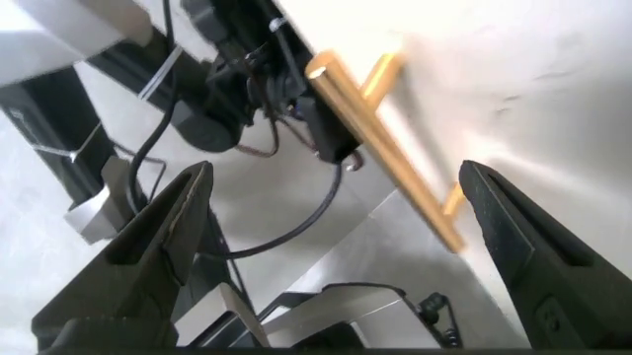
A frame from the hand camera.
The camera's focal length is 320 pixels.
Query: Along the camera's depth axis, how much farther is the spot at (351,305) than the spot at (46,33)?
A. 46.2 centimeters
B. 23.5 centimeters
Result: A
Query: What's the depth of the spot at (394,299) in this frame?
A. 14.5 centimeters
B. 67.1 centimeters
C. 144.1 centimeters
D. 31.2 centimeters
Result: B
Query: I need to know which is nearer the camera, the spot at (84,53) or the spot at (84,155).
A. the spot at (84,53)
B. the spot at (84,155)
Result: A
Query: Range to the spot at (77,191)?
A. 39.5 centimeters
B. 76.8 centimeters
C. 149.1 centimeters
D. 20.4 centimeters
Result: A
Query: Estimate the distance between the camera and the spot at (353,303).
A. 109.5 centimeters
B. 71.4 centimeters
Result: B
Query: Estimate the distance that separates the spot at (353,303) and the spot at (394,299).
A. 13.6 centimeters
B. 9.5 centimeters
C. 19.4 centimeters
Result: B
